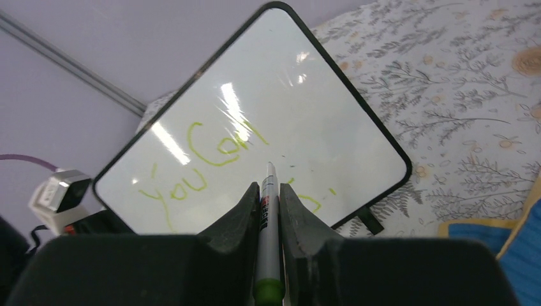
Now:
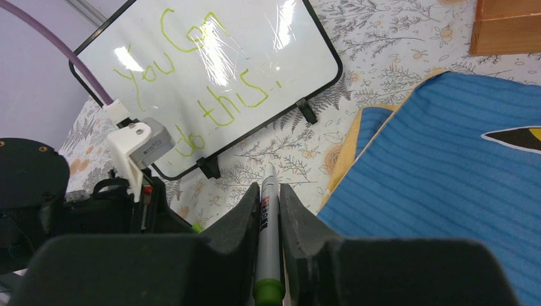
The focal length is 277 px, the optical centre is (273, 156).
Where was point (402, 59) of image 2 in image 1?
[483, 148]
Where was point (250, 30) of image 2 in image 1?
[293, 138]
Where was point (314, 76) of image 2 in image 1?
[377, 183]
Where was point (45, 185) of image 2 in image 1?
moved
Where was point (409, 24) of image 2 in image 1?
[481, 100]
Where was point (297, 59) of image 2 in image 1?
[354, 166]
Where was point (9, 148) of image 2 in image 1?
moved
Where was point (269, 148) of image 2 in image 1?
hidden
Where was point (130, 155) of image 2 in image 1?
out of view
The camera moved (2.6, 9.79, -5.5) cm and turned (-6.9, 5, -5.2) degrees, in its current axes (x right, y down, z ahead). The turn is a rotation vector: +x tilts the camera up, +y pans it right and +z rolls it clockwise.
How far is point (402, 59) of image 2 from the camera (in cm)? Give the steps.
In image 1: (483, 148)
Lens distortion: small
Without the rotation = (483, 148) rotated by (6.9, -5, 5.2) degrees = (450, 133)
Parallax in y = 133 - 59 = 74 px
Pixels from centre = 133 - 156 = -23 px
Depth = (focal length · move down - pixels from centre · move ahead) / parallax = (277 · 9.79 - (-23) · (-5.5)) / 74 = (2711.83 - 126.5) / 74 = 2585.33 / 74 = 34.9 cm
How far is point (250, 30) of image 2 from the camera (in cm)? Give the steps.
In image 1: (293, 138)
Lens distortion: small
Without the rotation = (293, 138) rotated by (6.9, -5, 5.2) degrees = (272, 105)
Parallax in y = 105 - 30 = 75 px
Pixels from centre = 105 - 156 = -51 px
Depth = (focal length · move down - pixels from centre · move ahead) / parallax = (277 · 9.79 - (-51) · (-5.5)) / 75 = (2711.83 - 280.5) / 75 = 2431.33 / 75 = 32.4 cm
